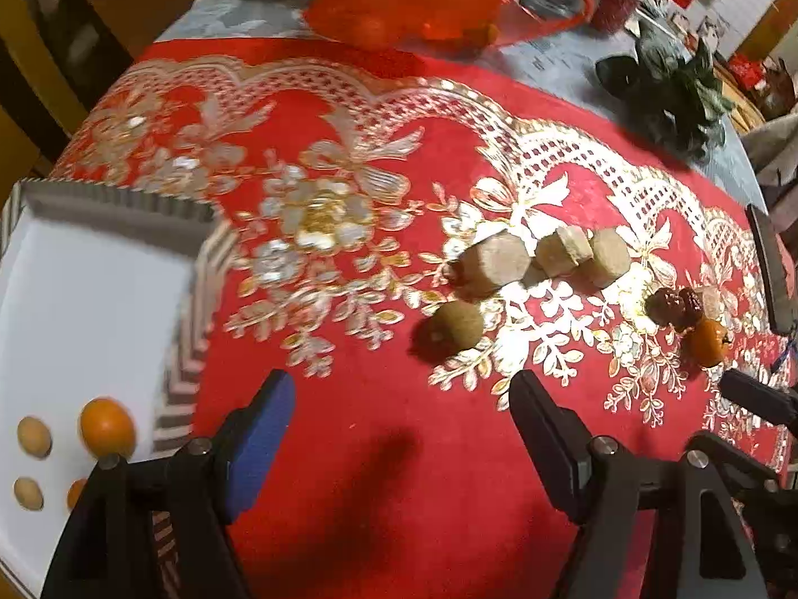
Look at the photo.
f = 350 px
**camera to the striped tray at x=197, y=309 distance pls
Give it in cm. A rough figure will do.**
about 13 cm

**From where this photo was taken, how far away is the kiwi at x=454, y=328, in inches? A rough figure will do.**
about 6 in

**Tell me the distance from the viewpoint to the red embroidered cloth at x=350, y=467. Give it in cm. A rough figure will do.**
about 15 cm

